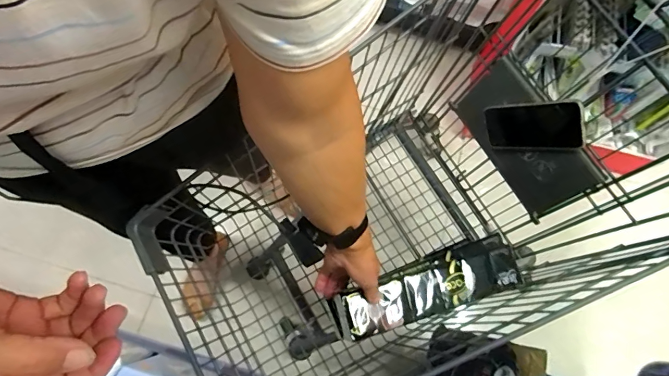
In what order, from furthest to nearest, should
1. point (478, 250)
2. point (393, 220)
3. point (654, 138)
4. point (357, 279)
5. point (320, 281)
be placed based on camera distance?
point (654, 138)
point (393, 220)
point (478, 250)
point (320, 281)
point (357, 279)

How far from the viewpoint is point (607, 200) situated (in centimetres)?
61.8

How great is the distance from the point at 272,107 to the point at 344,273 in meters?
0.400

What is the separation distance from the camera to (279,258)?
1075 mm

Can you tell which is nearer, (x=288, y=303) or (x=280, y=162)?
(x=280, y=162)

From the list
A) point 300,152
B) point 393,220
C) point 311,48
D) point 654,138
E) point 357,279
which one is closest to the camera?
point 311,48

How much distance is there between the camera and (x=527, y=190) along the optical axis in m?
0.721

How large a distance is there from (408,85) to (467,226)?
0.342 m

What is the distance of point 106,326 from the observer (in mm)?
297

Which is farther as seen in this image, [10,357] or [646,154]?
[646,154]

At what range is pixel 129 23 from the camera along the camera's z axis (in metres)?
0.183

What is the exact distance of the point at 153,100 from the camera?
34.1 centimetres

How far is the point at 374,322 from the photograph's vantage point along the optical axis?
1.997ft

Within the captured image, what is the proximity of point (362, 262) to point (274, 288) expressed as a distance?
773mm

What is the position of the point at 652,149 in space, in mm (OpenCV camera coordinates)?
(953, -116, 1191)

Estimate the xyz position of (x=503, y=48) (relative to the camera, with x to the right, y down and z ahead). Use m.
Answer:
(0.290, -0.240, 0.682)

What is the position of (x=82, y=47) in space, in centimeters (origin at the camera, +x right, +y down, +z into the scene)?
(-11.9, -6.6, 18.7)

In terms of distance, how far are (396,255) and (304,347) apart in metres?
0.567

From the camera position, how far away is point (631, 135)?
1.148 metres

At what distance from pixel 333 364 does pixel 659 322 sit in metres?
1.685

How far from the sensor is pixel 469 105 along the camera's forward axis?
2.467 feet

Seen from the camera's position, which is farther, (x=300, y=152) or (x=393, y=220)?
(x=393, y=220)

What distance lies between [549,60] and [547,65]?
0.014 metres
